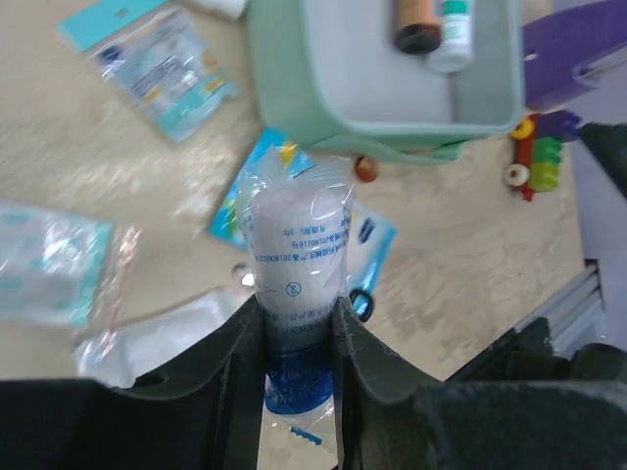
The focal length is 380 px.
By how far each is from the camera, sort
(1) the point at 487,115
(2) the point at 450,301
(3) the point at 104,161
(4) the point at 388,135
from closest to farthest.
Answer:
(3) the point at 104,161 → (4) the point at 388,135 → (1) the point at 487,115 → (2) the point at 450,301

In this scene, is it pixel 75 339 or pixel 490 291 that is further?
pixel 490 291

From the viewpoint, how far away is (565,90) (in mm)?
493

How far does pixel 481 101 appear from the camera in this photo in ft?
1.327

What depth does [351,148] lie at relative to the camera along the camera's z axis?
1.055 ft

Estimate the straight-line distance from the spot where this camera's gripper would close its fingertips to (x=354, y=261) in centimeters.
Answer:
21.2

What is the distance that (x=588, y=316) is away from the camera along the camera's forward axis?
641 mm

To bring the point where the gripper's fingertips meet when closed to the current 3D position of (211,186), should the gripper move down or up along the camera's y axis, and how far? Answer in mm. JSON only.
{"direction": "up", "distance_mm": 64}

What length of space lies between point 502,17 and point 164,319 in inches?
16.43

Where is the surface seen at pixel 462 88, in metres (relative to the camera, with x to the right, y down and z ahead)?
(0.159, -0.166, 0.421)

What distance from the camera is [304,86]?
0.252 meters

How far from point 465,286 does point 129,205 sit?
0.378 m

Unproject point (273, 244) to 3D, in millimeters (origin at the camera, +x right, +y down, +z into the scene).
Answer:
(-13, 2, 112)

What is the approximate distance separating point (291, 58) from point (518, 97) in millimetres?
249

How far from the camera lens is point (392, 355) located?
0.285ft

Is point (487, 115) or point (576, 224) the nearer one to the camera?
point (487, 115)

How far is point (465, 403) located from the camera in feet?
0.105

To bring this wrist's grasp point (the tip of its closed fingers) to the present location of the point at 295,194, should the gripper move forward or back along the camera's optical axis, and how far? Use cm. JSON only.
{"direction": "back", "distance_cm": 3.5}

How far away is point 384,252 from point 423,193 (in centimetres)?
8.8

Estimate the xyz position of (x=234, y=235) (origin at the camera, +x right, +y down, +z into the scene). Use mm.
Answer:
(-65, -2, 293)

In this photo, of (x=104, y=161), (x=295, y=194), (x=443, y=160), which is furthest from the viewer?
(x=443, y=160)

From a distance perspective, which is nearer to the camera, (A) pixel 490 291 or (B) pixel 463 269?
(B) pixel 463 269

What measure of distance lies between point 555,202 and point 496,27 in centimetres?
31.8

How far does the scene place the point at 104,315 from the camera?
25.0 centimetres

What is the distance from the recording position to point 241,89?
302mm

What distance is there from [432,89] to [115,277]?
0.360m

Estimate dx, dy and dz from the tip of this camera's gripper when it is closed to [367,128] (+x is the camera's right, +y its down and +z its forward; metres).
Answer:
(0.042, -0.101, 0.119)
